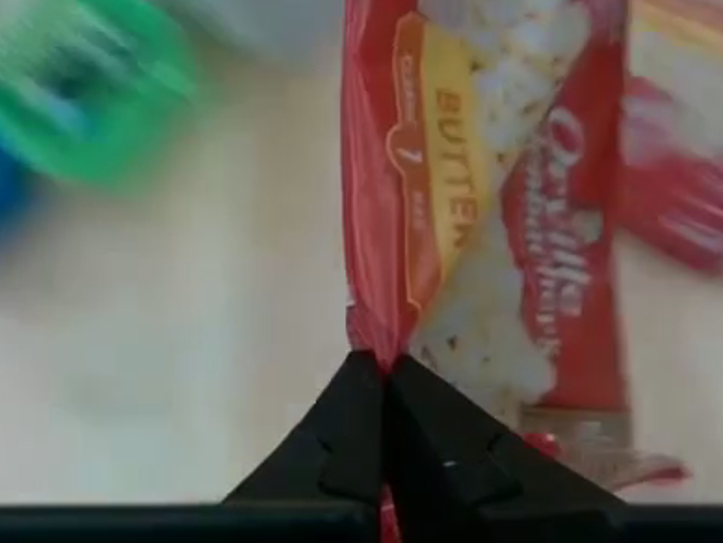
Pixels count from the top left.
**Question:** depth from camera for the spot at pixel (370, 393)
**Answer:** approximately 9 cm

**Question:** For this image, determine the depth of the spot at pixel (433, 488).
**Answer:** approximately 7 cm

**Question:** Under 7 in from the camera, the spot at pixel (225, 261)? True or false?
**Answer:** false

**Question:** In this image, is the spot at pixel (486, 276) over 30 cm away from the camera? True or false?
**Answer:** false

